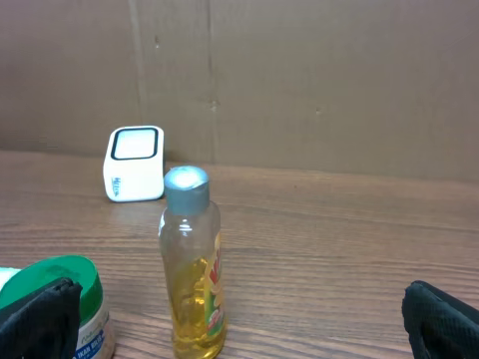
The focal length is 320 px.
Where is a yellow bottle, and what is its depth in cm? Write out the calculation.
Position in the image: (191, 222)
Opposite edges: (164, 264), (220, 261)
Span in pixels = √((220 − 164)² + (264 − 261)²) = 56 px
Real span ≈ 4.1 cm
Depth = focal length × real span / span in pixels = 320 × 4.1 / 56 = 23.4 cm
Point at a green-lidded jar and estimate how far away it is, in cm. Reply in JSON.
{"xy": [74, 267], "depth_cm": 25.2}
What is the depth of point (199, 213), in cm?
22.5
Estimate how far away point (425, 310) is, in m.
0.084
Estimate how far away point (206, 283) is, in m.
0.240
